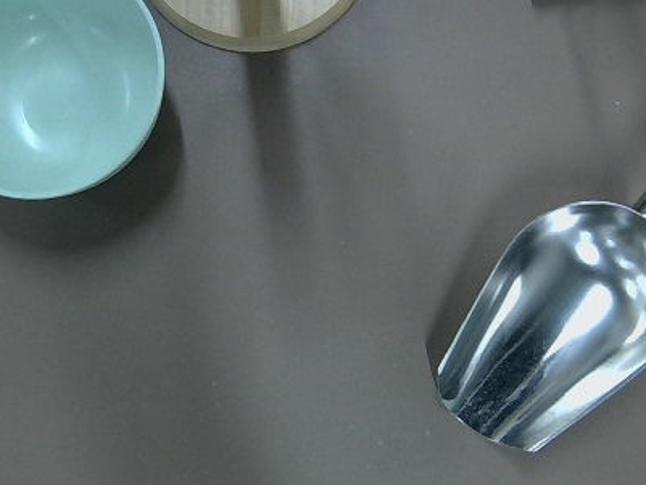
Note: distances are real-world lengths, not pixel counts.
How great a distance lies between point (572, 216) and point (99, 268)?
26.9cm

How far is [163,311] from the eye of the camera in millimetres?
433

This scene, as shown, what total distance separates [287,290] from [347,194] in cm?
6.7

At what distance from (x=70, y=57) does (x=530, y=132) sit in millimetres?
275

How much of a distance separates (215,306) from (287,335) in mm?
46

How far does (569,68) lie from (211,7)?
8.50 inches

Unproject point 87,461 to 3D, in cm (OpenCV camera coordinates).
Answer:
(-13.6, 12.7, 42.6)

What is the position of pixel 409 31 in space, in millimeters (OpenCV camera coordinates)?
(52, -127, 450)

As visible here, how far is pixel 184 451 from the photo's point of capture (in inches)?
16.84

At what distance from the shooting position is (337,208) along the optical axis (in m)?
0.441

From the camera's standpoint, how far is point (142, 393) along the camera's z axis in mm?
429

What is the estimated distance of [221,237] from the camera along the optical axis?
0.437 metres

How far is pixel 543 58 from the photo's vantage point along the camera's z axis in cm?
45.1

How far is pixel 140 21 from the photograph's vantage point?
0.395m

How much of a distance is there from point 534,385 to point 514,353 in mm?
20

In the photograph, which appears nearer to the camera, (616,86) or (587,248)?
(587,248)

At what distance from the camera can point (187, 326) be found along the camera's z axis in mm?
433

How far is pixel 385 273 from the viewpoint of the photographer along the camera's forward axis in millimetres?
438

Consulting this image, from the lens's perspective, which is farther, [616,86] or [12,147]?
[616,86]

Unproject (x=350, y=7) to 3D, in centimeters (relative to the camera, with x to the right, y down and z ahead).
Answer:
(1.6, -14.2, 44.9)
